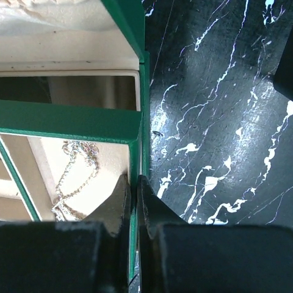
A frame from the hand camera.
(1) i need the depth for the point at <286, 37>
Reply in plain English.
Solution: Estimated at 0.189 m.
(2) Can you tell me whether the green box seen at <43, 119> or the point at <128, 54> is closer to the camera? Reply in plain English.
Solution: The green box seen at <43, 119>, I think.
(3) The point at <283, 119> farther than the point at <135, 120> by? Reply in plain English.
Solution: Looks like 0.102 m.
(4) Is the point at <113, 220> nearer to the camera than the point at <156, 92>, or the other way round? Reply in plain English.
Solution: Closer: the point at <113, 220>
